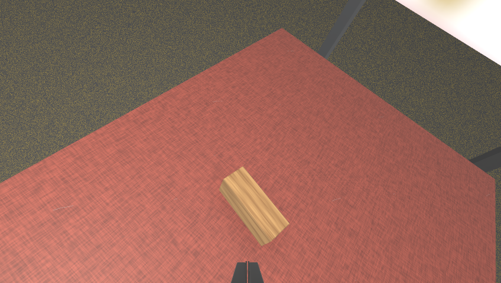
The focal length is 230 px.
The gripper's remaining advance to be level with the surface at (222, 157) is 0.273 m.
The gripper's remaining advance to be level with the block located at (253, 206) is 0.192 m.
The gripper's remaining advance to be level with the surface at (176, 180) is 0.232 m.
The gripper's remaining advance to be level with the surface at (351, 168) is 0.336 m.
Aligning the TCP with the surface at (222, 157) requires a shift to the left.
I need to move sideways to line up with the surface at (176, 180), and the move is 0.112 m left.
